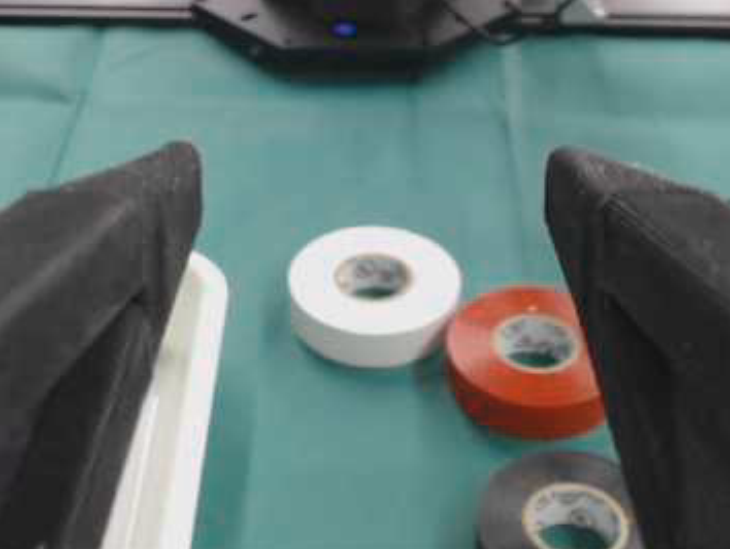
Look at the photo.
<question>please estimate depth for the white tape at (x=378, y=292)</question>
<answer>601 millimetres</answer>
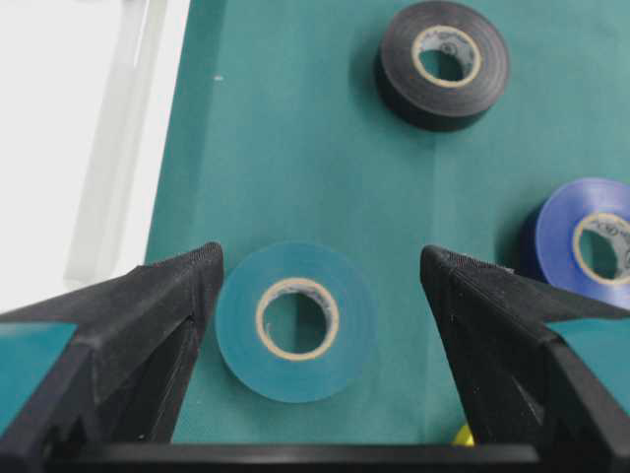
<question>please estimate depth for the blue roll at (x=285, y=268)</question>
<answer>286 millimetres</answer>
